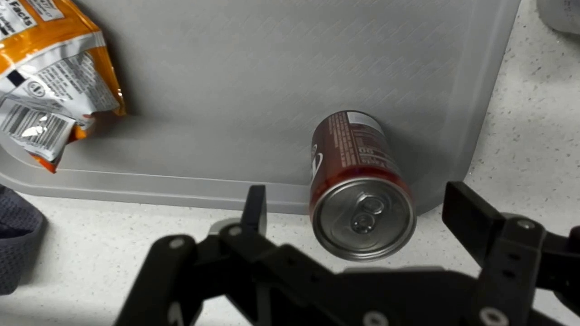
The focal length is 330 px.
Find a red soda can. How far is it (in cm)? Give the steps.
Location: (363, 186)
Edge pixels: (310, 196), (400, 175)
Size in pixels = sqrt((400 - 310)^2 + (196 - 175)^2) = 92 px
Real size: about 4.8 cm
Depth = focal length * real size / size in pixels = 330 * 4.8 / 92 = 17.2 cm
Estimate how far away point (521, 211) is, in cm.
28.7
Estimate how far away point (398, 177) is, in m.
0.171
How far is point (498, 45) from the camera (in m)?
0.213
